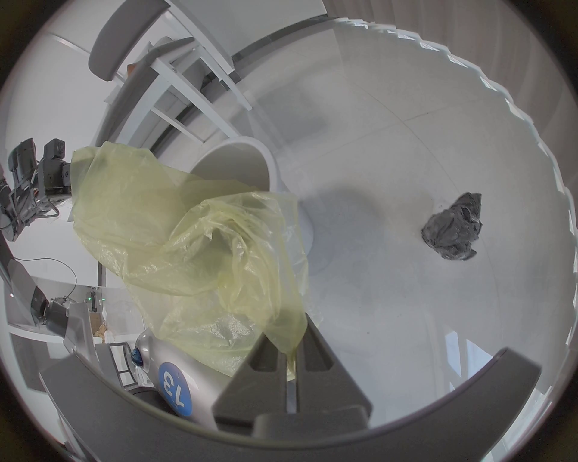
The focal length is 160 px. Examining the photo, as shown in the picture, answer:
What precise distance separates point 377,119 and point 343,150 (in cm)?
15.8

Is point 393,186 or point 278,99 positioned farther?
point 278,99

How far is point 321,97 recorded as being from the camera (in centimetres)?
47.2

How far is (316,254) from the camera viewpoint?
14.46 inches

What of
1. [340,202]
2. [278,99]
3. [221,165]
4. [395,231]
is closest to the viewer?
[221,165]

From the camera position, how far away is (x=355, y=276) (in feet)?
1.047

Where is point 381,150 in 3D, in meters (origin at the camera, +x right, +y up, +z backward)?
(0.247, 0.216, -0.347)

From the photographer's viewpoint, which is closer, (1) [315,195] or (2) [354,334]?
(2) [354,334]

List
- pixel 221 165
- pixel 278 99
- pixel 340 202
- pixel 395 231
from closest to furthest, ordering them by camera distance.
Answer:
pixel 221 165, pixel 395 231, pixel 340 202, pixel 278 99

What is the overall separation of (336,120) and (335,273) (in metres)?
0.461

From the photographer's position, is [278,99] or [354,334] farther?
[278,99]

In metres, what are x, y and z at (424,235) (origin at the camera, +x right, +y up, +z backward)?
(0.281, -0.008, -0.260)

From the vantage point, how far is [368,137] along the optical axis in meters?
0.368

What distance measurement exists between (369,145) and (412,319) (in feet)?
1.437

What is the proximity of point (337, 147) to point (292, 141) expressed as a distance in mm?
155

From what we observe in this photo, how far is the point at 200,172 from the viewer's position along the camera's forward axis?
24.9 cm

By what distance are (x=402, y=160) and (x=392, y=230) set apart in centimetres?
18.7

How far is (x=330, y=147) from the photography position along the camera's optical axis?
16.15 inches

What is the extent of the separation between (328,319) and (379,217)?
0.855 feet

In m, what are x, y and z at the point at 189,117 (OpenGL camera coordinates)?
(-0.883, 1.009, -1.031)

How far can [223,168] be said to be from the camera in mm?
264

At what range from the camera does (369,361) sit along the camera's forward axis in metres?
0.259

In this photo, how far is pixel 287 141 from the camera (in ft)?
1.581
